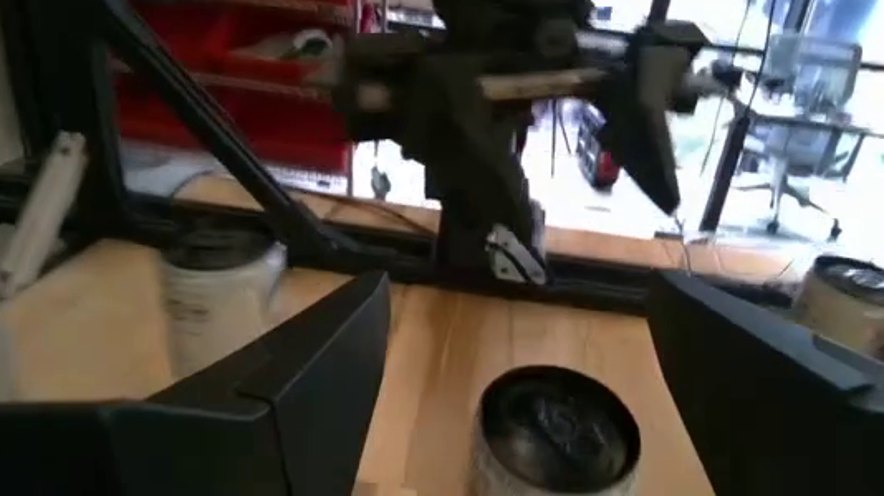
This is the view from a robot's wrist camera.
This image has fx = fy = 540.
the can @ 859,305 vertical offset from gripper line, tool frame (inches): down 3.6
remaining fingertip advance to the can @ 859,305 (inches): 5.6
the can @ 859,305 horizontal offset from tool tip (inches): right 7.4
